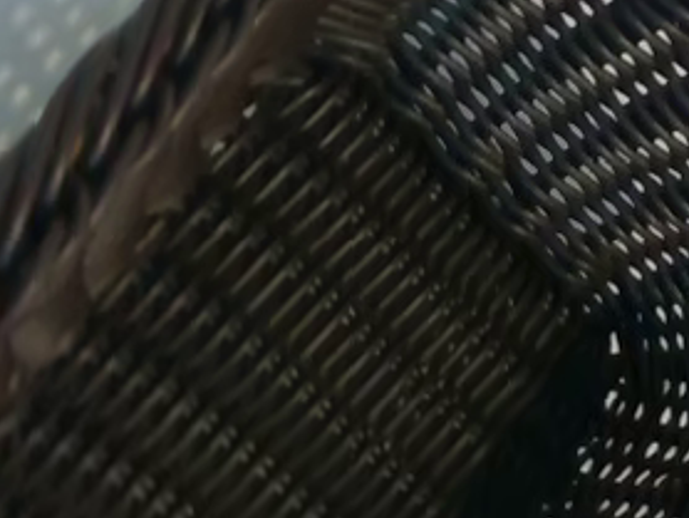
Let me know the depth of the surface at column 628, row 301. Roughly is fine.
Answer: 329 millimetres
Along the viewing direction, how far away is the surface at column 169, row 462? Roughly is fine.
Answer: 288 millimetres
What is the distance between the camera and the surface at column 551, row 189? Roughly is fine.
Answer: 312 millimetres
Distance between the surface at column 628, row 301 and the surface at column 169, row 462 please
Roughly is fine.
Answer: 124 millimetres
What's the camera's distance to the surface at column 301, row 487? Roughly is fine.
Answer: 304 millimetres
